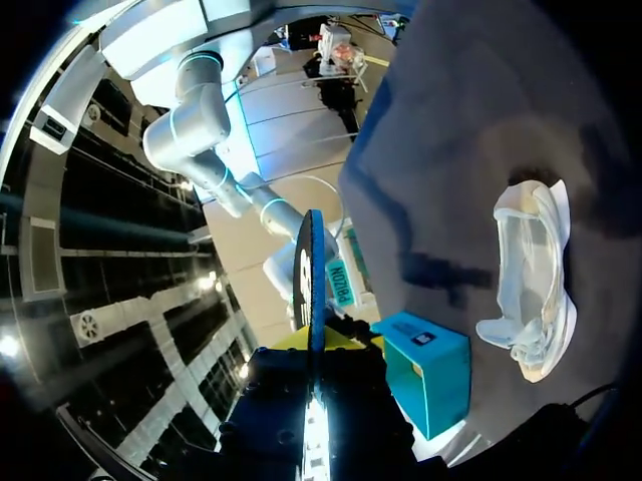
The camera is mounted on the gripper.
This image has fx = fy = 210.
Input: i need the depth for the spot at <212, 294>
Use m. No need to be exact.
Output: 6.9 meters
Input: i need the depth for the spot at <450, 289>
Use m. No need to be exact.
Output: 0.4 meters
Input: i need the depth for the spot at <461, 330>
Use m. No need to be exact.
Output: 0.4 meters
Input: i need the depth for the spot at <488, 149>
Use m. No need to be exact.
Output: 0.2 meters
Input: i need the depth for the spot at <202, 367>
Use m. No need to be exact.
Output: 5.0 meters
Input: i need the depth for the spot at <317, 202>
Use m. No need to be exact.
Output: 2.2 meters
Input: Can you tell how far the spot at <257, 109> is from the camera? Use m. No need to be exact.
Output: 2.1 meters
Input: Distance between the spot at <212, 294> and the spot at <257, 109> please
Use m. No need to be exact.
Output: 6.6 meters
